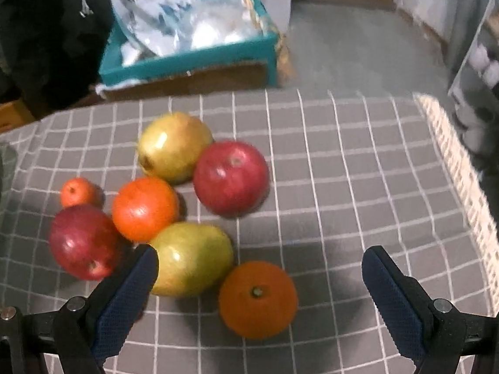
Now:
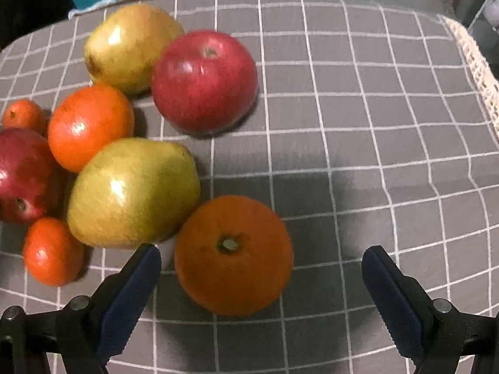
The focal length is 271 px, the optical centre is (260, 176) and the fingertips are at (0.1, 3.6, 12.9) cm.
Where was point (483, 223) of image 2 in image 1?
[444, 268]
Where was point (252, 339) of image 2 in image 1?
[270, 358]
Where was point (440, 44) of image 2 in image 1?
[412, 126]
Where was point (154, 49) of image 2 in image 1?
[193, 152]
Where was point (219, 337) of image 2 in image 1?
[247, 357]
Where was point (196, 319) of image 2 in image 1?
[230, 345]
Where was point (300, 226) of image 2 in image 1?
[302, 280]
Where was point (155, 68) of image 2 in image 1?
[196, 170]
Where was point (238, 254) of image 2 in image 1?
[263, 297]
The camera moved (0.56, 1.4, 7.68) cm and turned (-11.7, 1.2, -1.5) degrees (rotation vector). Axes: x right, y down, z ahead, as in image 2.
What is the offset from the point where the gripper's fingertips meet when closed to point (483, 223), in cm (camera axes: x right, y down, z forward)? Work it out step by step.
In image 1: (444, 268)
Lens distortion: too large to triangulate
Depth by eye ≈ 15.1 cm
Right of the camera ≈ 16.9 cm
Down from the camera ≈ 3.6 cm
From the fingertips = (right, down, depth) - fingertips = (16.9, 3.6, 15.1) - (0.1, 3.6, 12.9) = (16.8, 0.0, 2.2) cm
Would closing now pinch that exact spot? no
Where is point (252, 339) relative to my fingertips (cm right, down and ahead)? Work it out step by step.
In image 1: (270, 358)
Lens distortion: too large to triangulate
Depth by eye ≈ 14.1 cm
Right of the camera ≈ -0.5 cm
Down from the camera ≈ 9.8 cm
From the fingertips = (right, down, depth) - fingertips = (-0.5, 9.8, 14.1) - (0.1, 3.6, 12.9) = (-0.6, 6.2, 1.2) cm
Would closing now pinch that exact spot? no
